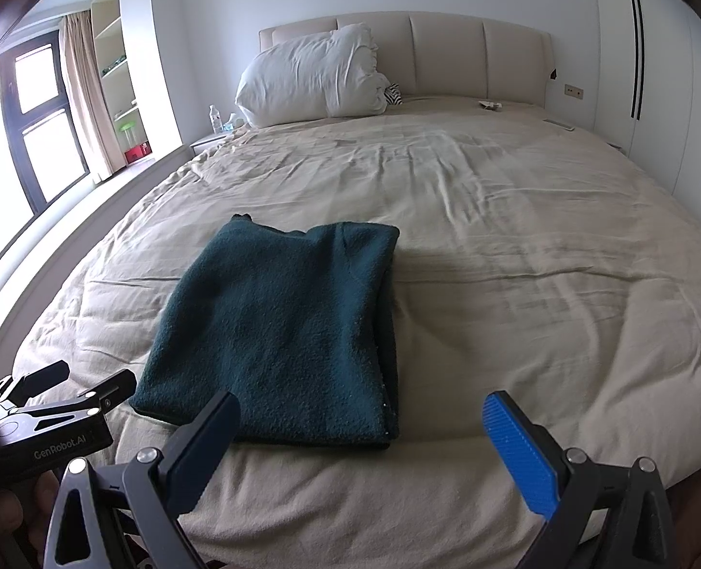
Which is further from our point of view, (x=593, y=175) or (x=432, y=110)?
(x=432, y=110)

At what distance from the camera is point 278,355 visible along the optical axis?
0.239 meters

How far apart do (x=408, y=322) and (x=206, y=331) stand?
0.197 meters

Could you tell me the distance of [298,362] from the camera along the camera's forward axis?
232mm

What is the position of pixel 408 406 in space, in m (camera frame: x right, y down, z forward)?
(0.044, 0.092, 0.207)

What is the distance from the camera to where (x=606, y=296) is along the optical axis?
10.09 inches

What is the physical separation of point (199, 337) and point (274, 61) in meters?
1.290

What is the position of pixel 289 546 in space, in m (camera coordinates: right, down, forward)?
(-0.043, 0.171, 0.136)

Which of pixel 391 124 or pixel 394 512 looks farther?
pixel 391 124

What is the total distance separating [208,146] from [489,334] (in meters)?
2.042

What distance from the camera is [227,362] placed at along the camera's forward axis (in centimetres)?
23.9

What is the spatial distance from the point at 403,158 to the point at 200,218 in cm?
45.5

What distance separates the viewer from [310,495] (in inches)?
6.46

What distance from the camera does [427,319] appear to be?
0.269 meters

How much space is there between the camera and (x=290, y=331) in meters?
0.256

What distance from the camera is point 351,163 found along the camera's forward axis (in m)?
0.635

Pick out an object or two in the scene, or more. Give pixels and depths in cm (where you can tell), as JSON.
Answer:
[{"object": "white pillow", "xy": [312, 84], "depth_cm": 101.9}, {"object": "padded headboard", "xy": [457, 50]}, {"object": "water bottle", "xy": [215, 117]}]
